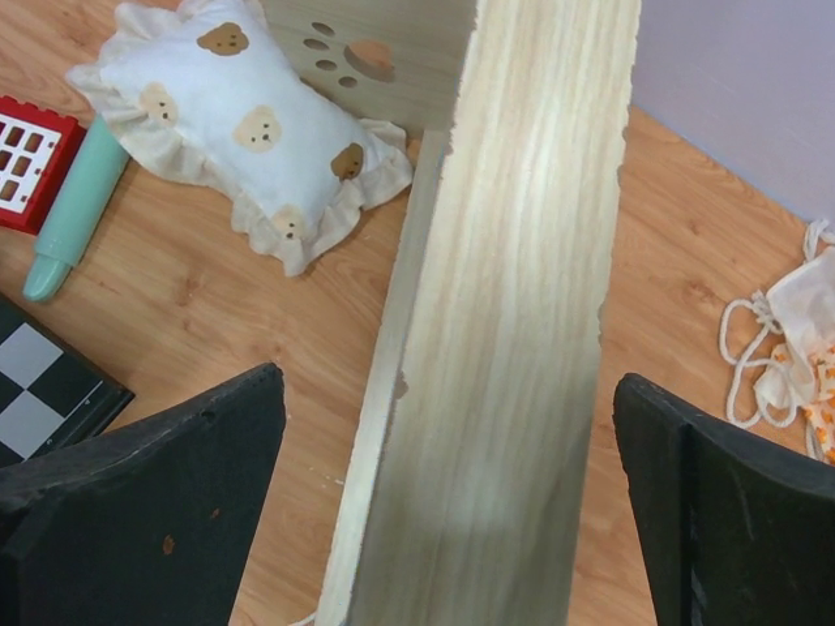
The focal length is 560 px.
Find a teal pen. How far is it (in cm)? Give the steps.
Location: (99, 162)
Endpoints: (33, 300), (112, 136)
Span in pixels = sqrt((112 - 33)^2 + (300 - 136)^2) = 182 px
Actual span: about 14.5 cm
Depth = focal length * actual span / span in pixels = 560 * 14.5 / 182 = 44.6 cm
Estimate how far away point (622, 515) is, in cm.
52.0
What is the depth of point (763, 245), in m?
0.615
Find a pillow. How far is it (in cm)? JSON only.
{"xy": [200, 97], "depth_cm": 44.5}
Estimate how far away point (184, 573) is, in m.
0.098
